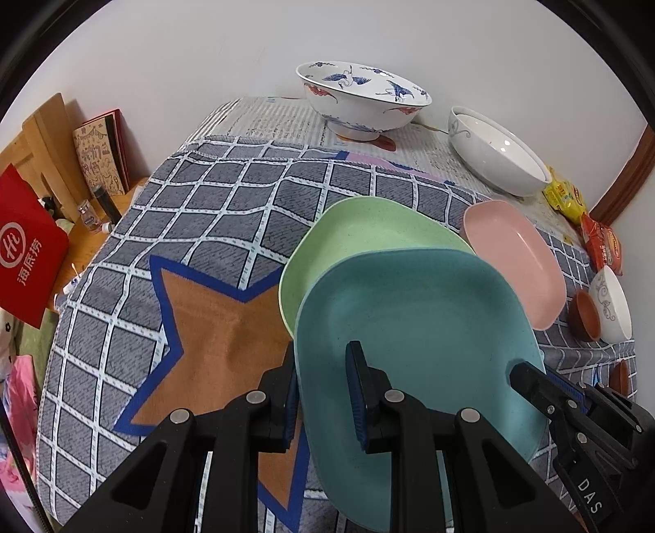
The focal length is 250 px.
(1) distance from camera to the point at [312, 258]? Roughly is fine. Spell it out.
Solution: seven inches
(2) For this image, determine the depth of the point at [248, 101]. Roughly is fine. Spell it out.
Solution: thirteen inches
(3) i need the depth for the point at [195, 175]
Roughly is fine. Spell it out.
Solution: nine inches
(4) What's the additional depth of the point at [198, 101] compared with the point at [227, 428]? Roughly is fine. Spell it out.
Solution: eleven inches
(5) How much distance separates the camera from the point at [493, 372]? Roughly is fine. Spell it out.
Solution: five inches
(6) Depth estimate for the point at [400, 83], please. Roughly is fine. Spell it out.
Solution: eleven inches
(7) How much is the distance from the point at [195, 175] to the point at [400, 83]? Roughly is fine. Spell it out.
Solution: thirteen inches
